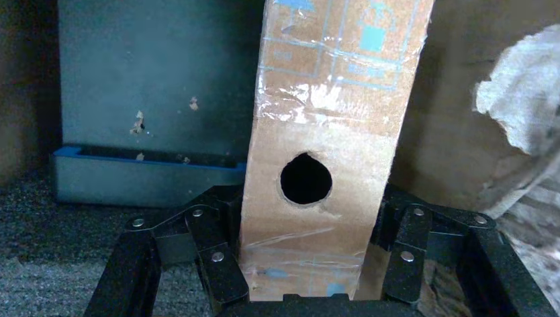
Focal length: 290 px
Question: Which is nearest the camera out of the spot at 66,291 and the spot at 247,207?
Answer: Of the spot at 66,291 and the spot at 247,207, the shallower in depth is the spot at 247,207.

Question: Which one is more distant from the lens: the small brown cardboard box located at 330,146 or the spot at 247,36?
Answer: Of the two, the small brown cardboard box located at 330,146 and the spot at 247,36, the farther is the spot at 247,36.

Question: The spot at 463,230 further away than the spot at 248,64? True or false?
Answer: False

